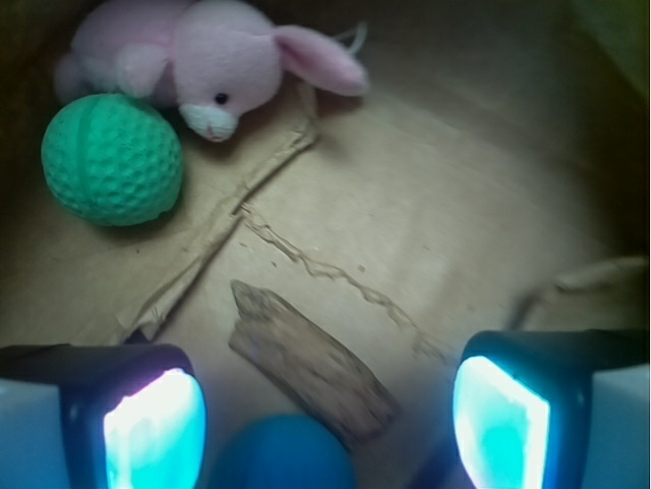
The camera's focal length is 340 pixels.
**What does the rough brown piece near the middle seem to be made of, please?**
It seems to be wood.

**More than 2 inches between the camera and the spot at [136, 243]?**
yes

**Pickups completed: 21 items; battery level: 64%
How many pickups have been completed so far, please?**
So far, 21 items have been picked up.

**Which one is closer to the lens, the spot at [364, 122] or the pink plush rabbit at [193, 61], in this image?**
pink plush rabbit at [193, 61]

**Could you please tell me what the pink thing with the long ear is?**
It is a plush toy rabbit.

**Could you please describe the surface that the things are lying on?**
They are lying on a creased, tan-brown surface that looks like paper or cardboard.

